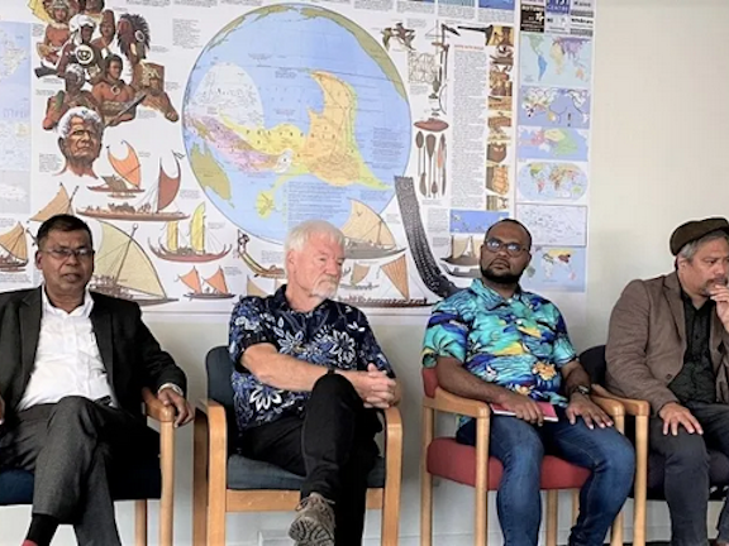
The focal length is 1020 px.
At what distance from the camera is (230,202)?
375cm

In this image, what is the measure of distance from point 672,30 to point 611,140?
1.77ft

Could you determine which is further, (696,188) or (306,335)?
(696,188)

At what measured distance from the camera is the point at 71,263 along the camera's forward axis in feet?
10.5

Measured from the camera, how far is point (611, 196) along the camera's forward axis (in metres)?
4.17

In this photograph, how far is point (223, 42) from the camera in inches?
147

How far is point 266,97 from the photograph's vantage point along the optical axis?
3782 millimetres

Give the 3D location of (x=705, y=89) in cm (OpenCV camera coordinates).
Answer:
(143, -77, 427)

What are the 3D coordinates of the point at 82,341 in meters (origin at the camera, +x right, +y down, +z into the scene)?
(-0.89, 0.22, 3.24)

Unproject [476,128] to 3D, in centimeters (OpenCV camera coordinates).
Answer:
(44, -57, 402)

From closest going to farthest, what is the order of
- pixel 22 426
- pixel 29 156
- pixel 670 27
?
pixel 22 426
pixel 29 156
pixel 670 27

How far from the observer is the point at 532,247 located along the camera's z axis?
4069mm

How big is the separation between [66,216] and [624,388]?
1.96 m

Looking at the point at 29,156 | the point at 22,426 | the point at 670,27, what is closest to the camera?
the point at 22,426

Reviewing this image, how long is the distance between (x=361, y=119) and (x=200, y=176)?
0.65m

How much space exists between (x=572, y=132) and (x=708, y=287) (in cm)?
88

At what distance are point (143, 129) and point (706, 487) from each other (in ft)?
7.45

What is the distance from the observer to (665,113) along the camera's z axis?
422cm

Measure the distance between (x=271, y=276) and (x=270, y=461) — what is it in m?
0.89

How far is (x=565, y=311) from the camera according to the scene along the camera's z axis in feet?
13.5

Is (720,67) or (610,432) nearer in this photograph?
(610,432)

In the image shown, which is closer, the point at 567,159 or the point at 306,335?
the point at 306,335

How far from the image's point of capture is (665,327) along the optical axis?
362 cm
